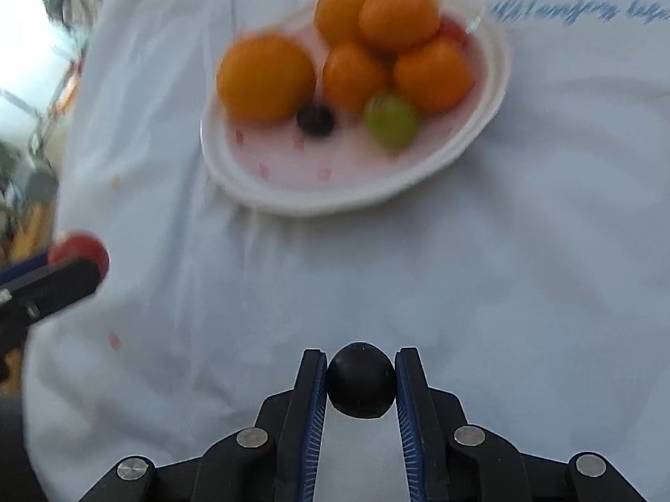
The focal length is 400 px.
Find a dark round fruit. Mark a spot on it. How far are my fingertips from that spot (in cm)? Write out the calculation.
Where the fingertips would meet: pixel (364, 370), depth ≈ 12.9 cm
Dark round fruit: pixel (361, 379), depth ≈ 11.7 cm
Forward = object depth − fingertip depth = 11.7 − 12.9 = -1.2 cm
Right of the fingertips ≈ -0.1 cm
Down from the fingertips ≈ -0.1 cm
Straight-line distance = √(forward² + right² + down²) = √((-1.2)² + (-0.1)² + (-0.1)²) = 1.2 cm
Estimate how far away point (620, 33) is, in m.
0.179
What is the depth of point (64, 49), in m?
1.810
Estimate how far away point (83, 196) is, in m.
0.282
